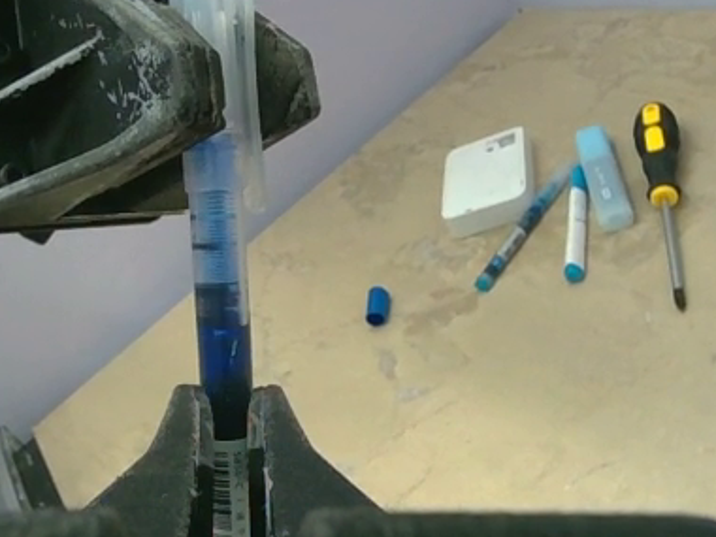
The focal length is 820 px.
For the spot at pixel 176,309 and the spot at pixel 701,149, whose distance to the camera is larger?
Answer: The spot at pixel 176,309, by depth.
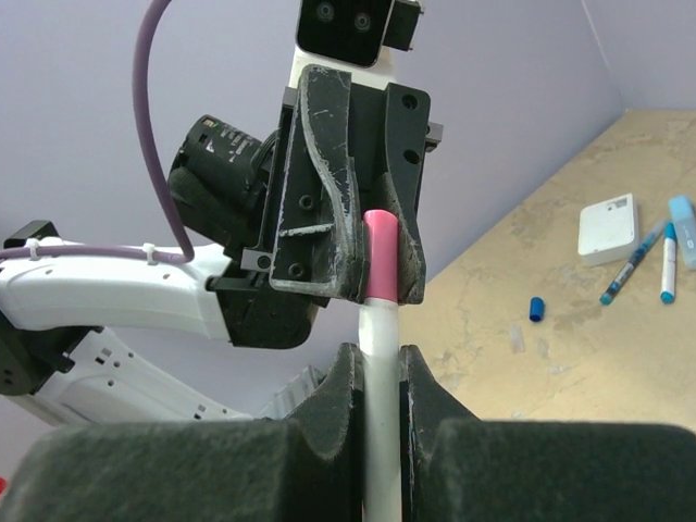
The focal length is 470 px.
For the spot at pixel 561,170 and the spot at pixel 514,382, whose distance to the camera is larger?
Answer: The spot at pixel 561,170, by depth.
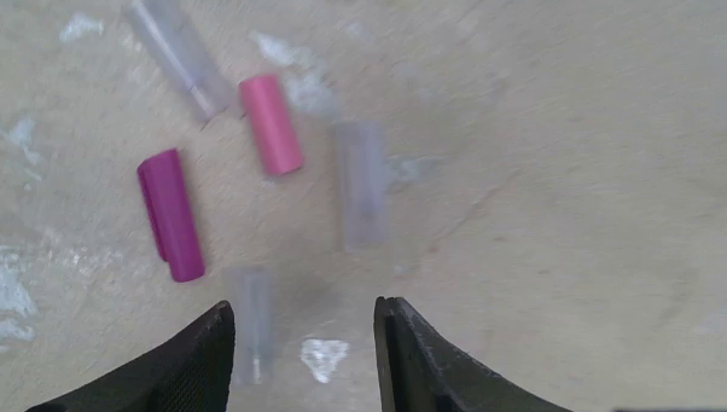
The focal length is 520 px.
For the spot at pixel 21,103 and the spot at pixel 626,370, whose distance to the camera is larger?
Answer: The spot at pixel 626,370, by depth.
